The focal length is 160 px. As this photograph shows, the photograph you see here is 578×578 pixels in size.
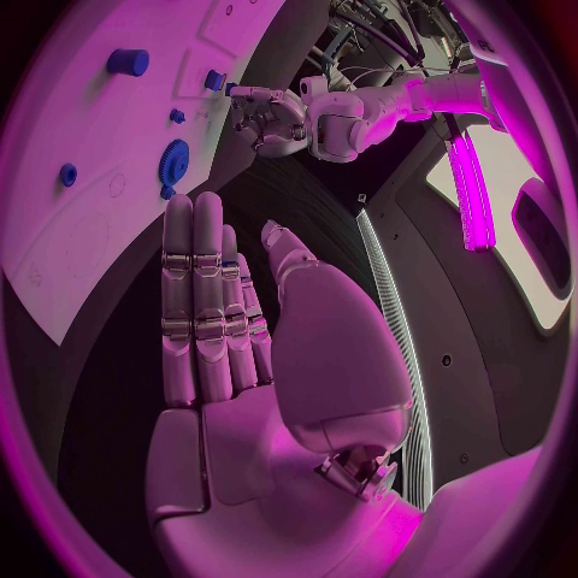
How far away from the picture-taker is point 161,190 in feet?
0.56

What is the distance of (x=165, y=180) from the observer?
15.9cm
